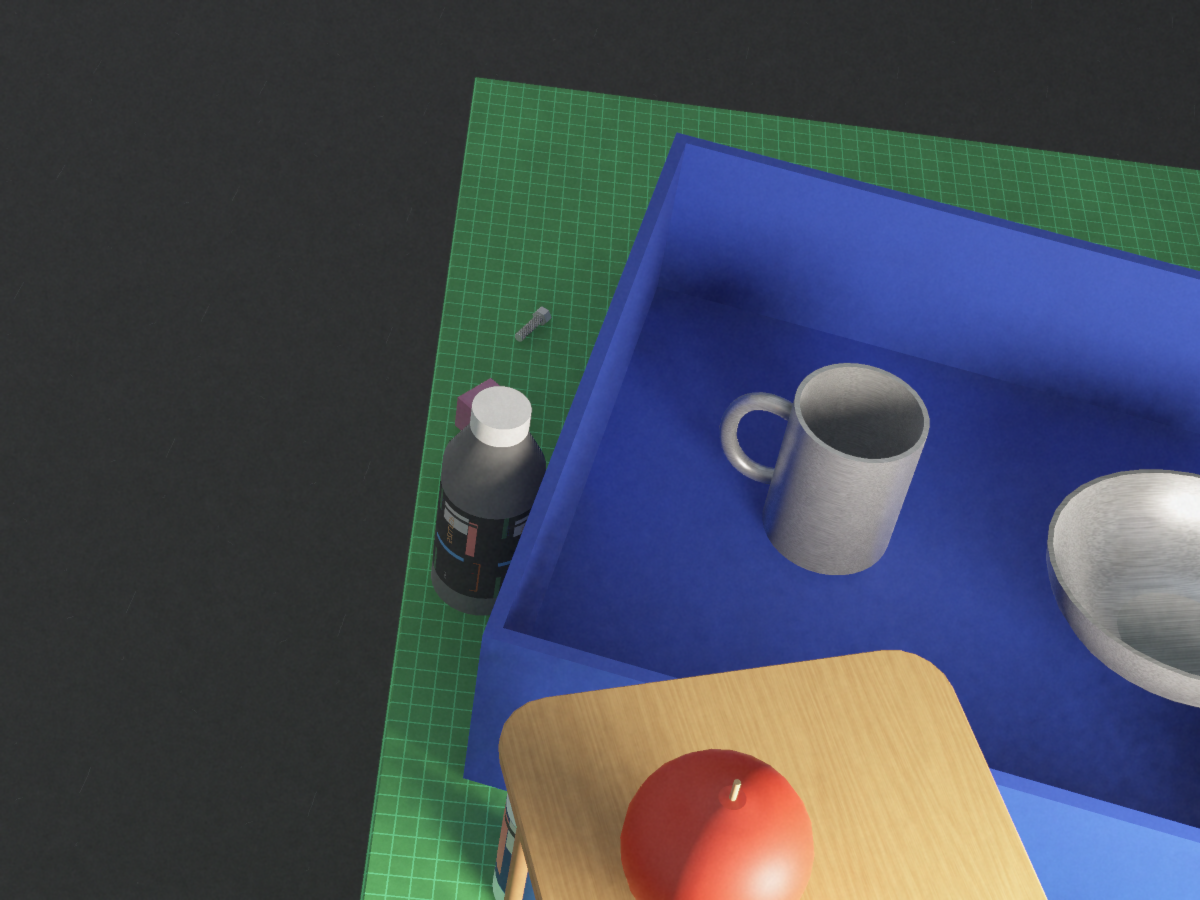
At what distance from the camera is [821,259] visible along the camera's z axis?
1.238 meters

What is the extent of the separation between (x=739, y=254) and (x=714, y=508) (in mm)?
179

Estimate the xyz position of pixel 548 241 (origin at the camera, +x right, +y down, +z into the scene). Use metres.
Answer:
(-0.033, -0.135, 1.308)

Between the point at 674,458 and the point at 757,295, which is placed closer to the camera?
the point at 674,458

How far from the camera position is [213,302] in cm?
240.8

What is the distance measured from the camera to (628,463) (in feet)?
3.875

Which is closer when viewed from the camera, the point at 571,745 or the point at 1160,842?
the point at 571,745

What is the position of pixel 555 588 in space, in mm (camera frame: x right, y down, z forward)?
(-25, 76, 1111)

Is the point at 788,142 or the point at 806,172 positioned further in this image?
the point at 788,142

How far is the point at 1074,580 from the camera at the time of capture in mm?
1090

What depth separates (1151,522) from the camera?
1123mm

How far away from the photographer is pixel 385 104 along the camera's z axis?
8.861 feet

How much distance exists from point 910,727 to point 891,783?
0.030 m

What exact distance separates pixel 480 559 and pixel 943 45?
2.082m

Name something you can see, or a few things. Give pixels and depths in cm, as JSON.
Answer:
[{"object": "mug", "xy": [824, 484], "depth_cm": 109.3}, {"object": "bottle", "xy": [485, 500], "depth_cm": 102.6}]

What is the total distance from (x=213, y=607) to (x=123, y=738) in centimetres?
18.2

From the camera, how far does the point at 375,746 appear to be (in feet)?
6.611

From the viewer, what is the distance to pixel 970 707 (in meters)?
1.092
